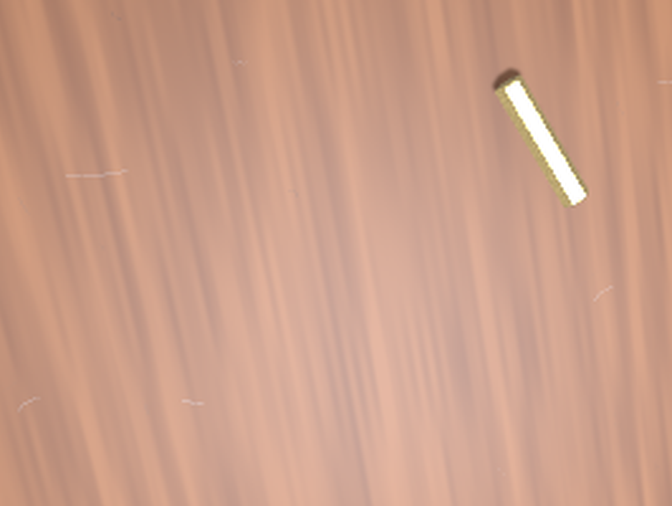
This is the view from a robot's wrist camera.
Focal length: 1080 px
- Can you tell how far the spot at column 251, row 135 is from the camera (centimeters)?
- 27.9cm
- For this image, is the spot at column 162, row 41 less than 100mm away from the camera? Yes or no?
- No
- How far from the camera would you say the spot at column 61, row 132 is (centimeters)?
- 27.7cm
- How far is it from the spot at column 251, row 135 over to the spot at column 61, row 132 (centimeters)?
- 4.5cm
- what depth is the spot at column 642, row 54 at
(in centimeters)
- 28.0cm
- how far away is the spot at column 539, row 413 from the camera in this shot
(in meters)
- 0.298m
